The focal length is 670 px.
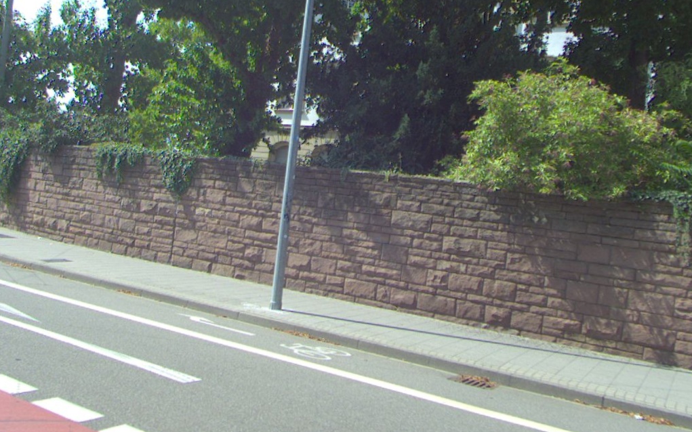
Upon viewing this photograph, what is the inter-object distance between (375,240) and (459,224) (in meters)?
1.57

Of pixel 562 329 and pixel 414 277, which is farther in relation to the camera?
pixel 414 277

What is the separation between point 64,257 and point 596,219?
32.9 feet

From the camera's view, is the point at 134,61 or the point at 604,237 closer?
the point at 604,237

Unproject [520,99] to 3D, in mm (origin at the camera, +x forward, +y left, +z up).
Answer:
(12709, -3200, 2060)

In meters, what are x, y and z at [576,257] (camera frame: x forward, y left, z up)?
(10.75, -3.55, -0.63)

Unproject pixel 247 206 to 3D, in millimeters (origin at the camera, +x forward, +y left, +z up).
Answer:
(13609, 2048, 178)

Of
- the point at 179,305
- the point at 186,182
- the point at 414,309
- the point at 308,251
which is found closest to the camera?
the point at 179,305

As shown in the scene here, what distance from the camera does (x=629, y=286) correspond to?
10.4 m

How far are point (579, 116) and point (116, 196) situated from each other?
33.6 feet

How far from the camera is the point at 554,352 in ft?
32.2

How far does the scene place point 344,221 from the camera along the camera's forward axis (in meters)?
12.6

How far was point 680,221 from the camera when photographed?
32.9ft

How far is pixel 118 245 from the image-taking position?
49.9ft

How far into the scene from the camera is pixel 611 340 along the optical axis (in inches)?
412

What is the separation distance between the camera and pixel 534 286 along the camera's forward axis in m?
11.0

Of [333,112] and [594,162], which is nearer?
[594,162]

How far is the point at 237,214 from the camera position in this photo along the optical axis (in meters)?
13.7

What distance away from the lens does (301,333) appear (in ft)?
30.5

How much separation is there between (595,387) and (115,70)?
27.3 meters

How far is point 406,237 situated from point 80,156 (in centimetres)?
893

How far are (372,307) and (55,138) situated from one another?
31.9 ft

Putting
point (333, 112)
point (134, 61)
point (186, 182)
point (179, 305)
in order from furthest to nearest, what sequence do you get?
1. point (134, 61)
2. point (333, 112)
3. point (186, 182)
4. point (179, 305)
